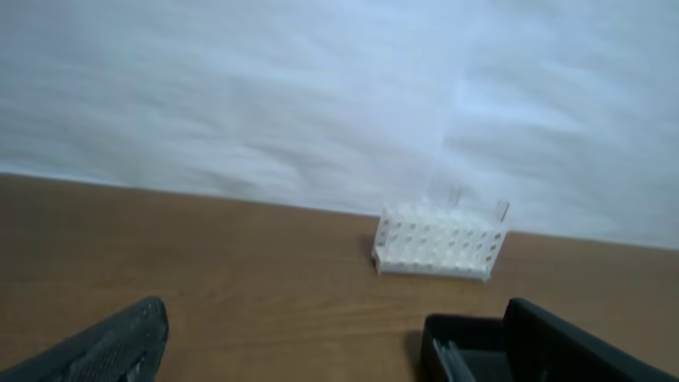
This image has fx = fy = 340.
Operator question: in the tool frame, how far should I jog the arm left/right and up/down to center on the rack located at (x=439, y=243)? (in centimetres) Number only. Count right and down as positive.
14.4, 21.0

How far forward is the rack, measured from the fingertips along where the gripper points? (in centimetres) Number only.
34.1

